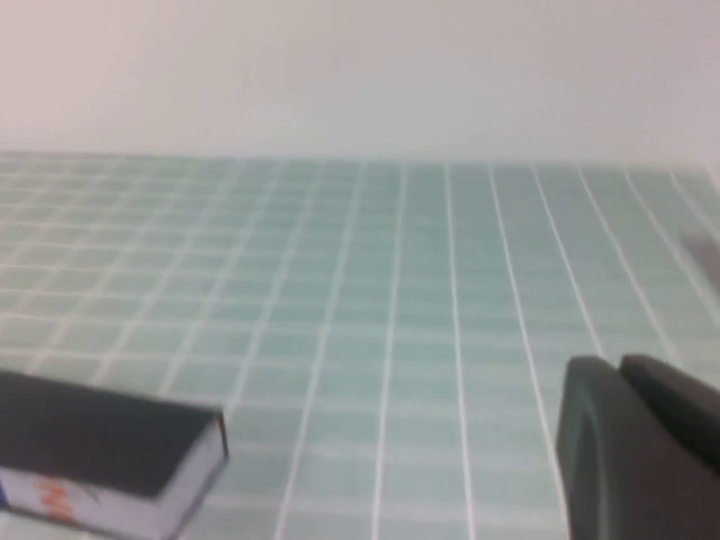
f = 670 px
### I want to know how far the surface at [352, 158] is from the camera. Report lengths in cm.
79.5 cm.

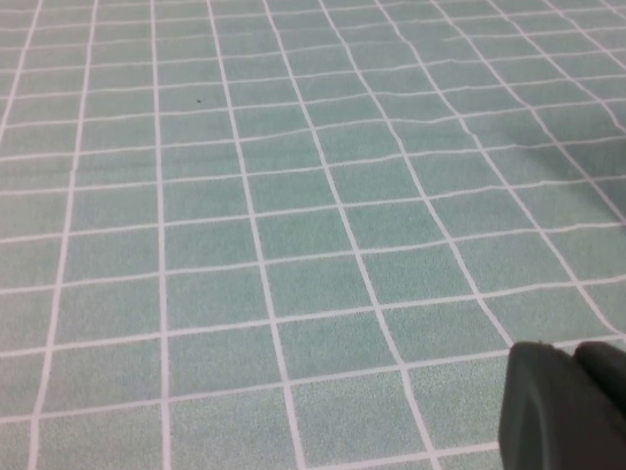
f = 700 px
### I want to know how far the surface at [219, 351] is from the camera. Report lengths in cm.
29.3 cm.

